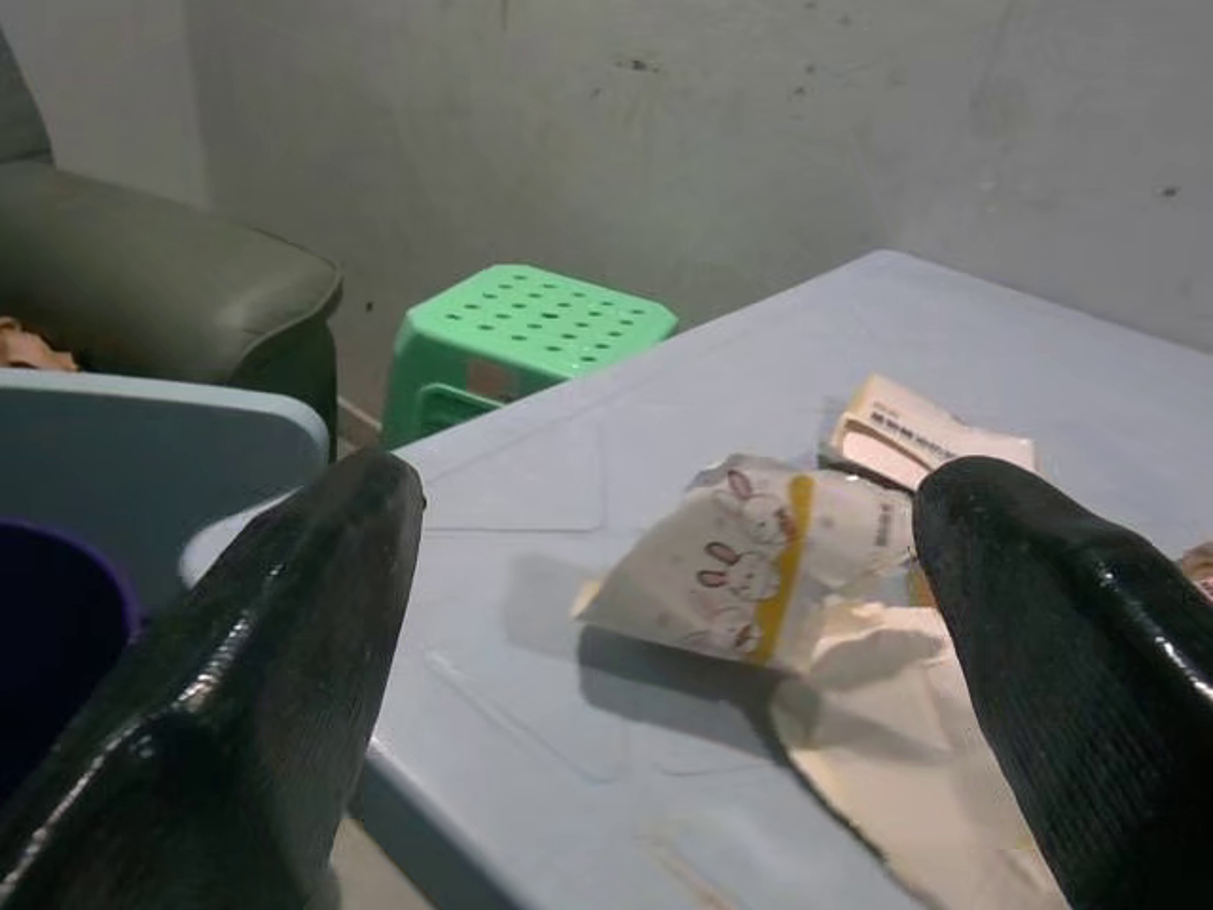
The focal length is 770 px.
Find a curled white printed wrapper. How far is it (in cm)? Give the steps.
Pixel: (730, 579)
Opposite edges: (725, 656), (772, 459)
Apparent span = √((772 - 725)² + (656 - 459)²) = 203 px
Physical span ≈ 6.2 cm
Depth = focal length · physical span / apparent span = 770 · 6.2 / 203 = 23.5 cm
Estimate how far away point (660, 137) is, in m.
0.951
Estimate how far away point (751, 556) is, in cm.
23.3
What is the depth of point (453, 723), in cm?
22.9
